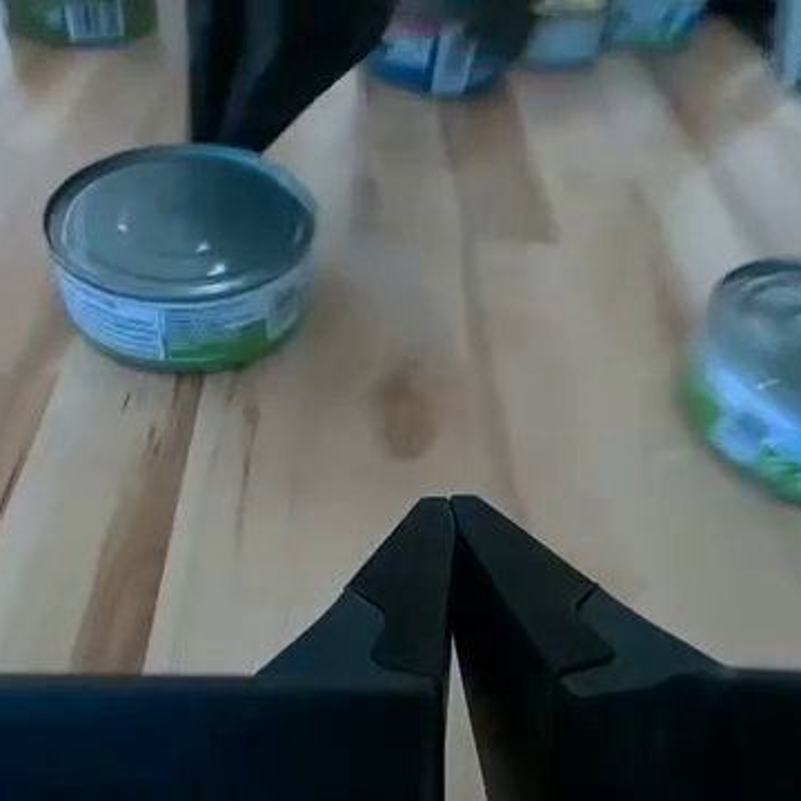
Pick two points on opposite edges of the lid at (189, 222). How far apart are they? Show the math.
True size: about 8.1 cm
Opposite edges: (45, 222), (312, 222)
Size in the image = 312 - 45 = 267 px
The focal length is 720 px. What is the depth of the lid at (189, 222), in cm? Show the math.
Depth = focal length * true size / size in the image = 720 * 8.1 / 267 = 21.8 cm
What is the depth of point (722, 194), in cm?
34.1
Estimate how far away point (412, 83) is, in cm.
37.6
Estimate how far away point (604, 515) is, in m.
0.21
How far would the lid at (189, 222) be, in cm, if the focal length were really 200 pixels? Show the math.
Depth = focal length * true size / size in the image = 200 * 8.1 / 267 = 6.1 cm
